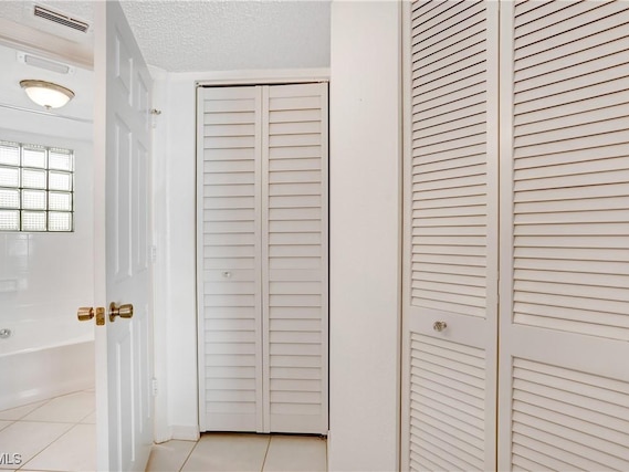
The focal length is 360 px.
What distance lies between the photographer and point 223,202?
6.65 feet

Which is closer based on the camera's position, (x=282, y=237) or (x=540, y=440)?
(x=540, y=440)

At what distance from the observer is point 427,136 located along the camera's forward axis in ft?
3.98

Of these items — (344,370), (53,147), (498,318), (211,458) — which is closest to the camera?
(498,318)

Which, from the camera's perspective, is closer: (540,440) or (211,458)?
(540,440)

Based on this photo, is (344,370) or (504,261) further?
(344,370)

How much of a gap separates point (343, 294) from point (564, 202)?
741 mm

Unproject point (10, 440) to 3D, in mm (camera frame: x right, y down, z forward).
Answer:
(-1707, 1148, 1938)

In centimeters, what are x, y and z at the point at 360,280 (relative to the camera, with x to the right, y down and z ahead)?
(17, 16, 133)

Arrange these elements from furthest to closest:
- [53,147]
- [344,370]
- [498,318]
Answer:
[53,147], [344,370], [498,318]

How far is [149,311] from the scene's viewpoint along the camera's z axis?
187cm

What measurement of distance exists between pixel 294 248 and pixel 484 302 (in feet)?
3.75

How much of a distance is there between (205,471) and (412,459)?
1077 mm

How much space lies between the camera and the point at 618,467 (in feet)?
2.85

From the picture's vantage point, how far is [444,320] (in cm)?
116

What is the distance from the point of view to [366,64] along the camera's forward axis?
51.8 inches

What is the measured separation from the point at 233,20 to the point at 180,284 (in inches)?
53.6

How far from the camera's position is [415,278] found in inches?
49.3

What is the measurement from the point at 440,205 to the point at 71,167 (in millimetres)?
3560

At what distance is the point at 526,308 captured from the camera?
3.28 ft

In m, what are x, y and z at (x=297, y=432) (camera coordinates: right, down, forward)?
(-0.10, 1.13, 2.05)

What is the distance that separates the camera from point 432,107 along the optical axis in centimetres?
120

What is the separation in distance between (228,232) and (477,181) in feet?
4.46
